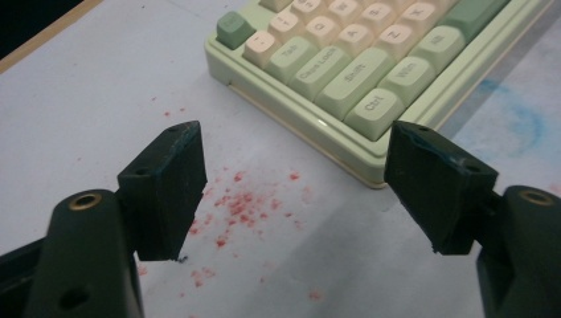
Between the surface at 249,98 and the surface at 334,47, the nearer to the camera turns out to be the surface at 334,47.
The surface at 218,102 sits 197 millimetres from the camera.
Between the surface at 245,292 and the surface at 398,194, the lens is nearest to the surface at 398,194.
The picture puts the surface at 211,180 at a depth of 166 millimetres.
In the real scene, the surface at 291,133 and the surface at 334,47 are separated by 52 millimetres, point to point.
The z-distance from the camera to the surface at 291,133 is 168 millimetres.
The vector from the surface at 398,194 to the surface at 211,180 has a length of 104 millimetres.
